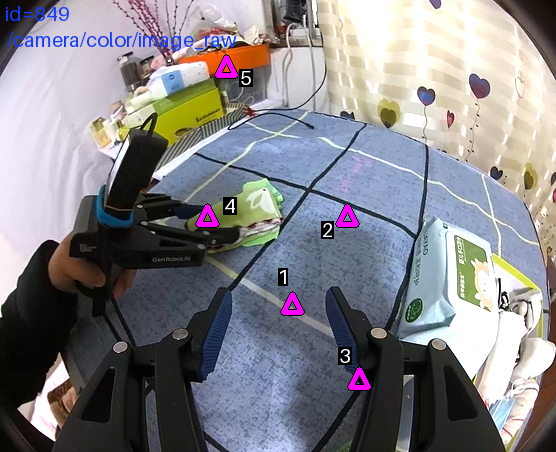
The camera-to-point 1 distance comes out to 8.1 in.
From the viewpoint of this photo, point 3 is 2.4 in away.
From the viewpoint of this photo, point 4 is 9.5 in away.
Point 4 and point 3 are 8.8 in apart.
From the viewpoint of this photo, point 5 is 17.3 in away.
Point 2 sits 10.4 in from the camera.
